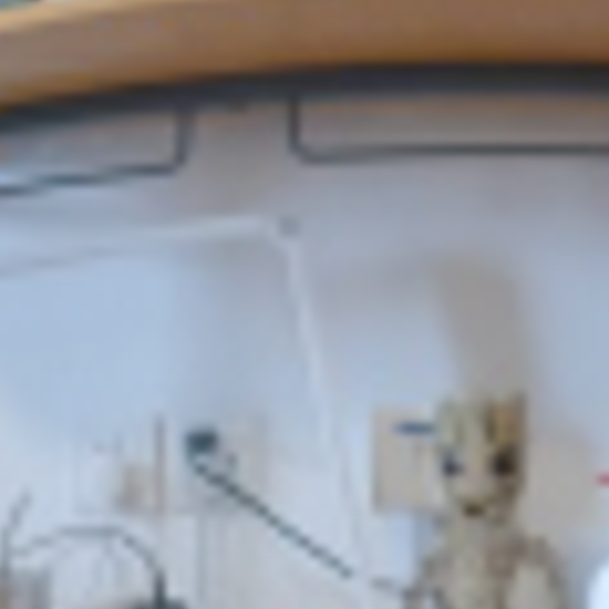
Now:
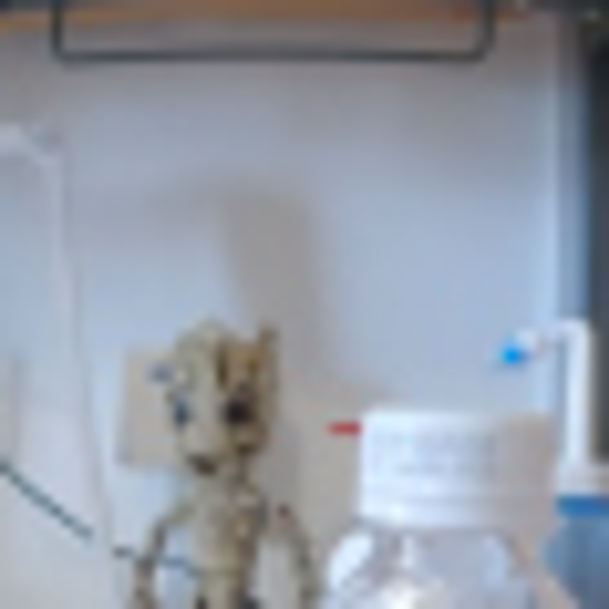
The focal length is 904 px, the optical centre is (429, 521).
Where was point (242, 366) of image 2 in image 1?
[505, 425]
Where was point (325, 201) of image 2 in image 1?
[526, 272]
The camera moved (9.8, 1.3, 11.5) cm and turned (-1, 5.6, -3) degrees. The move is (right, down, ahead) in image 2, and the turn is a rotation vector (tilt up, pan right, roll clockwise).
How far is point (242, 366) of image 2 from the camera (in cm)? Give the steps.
Match in image 1: (505, 425)
Lens distortion: small
Corrected for the turn = (505, 425) rotated by (1, -5.6, 3) degrees = (422, 411)
Shift in x = 422 - 242 = 180 px
Pixels from centre = 422 - 429 = -7 px
Depth = (focal length · move right - pixels from centre · move ahead) / shift = (904 · 9.8 - (-7) · 11.5) / 180 = (8859.2 - (-80.5)) / 180 = 8939.7 / 180 = 49.7 cm
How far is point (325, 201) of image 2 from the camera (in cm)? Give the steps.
Match in image 1: (526, 272)
Lens distortion: too large to triangulate
Estimated depth ≈ 63.6 cm
